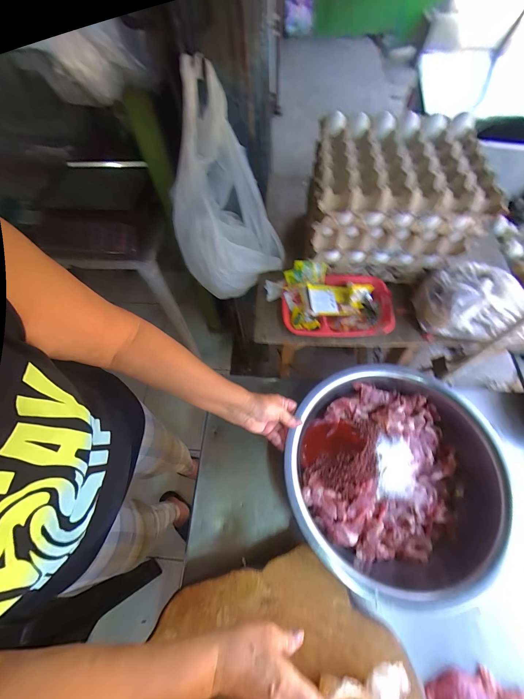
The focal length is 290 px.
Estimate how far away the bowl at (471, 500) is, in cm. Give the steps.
Edges: (397, 366), (398, 608)
Physical size ≈ 44.7 cm
Size in pixels = √((398 − 397)² + (608 − 366)²) = 242 px
Distance from the camera = focal length × physical size ÷ size in pixels = 290 × 44.7 ÷ 242 = 53.6 cm
